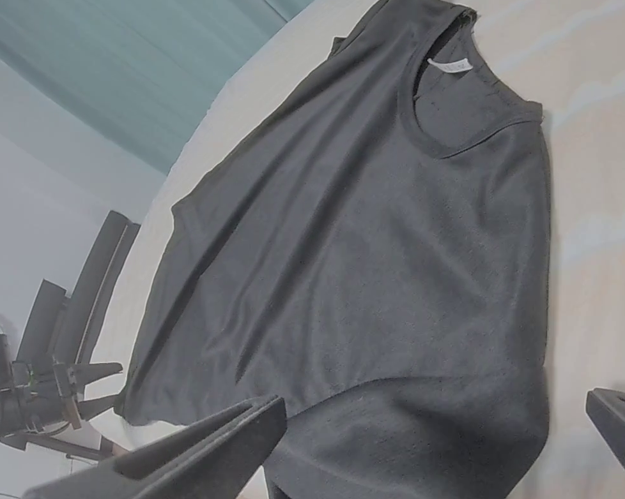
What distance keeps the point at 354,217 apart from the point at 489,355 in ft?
0.44

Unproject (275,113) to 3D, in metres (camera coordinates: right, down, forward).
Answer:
(-0.058, -0.185, 0.453)

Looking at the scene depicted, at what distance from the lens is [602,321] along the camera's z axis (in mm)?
86

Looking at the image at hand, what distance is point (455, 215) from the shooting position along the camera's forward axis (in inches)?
6.07

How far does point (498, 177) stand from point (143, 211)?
280.7 centimetres

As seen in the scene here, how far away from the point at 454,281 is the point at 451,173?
7.0cm

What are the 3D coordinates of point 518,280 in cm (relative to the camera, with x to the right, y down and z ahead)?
(7.8, 1.3, 11.1)

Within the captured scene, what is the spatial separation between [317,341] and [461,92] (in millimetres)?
188

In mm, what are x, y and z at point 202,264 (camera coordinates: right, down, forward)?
(-134, 18, 415)

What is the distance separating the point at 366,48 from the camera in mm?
330

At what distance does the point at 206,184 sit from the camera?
58.8 centimetres

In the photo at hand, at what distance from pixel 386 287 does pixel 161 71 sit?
7.492ft

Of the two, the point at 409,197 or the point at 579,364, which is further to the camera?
the point at 409,197

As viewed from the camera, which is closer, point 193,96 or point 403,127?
point 403,127

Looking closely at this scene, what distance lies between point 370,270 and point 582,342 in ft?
0.38

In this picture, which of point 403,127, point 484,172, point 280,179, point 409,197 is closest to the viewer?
point 484,172

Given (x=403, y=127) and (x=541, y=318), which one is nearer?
(x=541, y=318)

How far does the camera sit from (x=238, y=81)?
4.100 feet

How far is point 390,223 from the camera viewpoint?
0.625ft

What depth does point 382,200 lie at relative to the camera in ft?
0.68

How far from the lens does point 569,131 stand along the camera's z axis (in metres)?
0.12

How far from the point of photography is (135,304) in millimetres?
697

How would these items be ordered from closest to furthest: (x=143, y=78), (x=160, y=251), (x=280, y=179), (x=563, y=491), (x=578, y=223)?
(x=563, y=491) < (x=578, y=223) < (x=280, y=179) < (x=160, y=251) < (x=143, y=78)
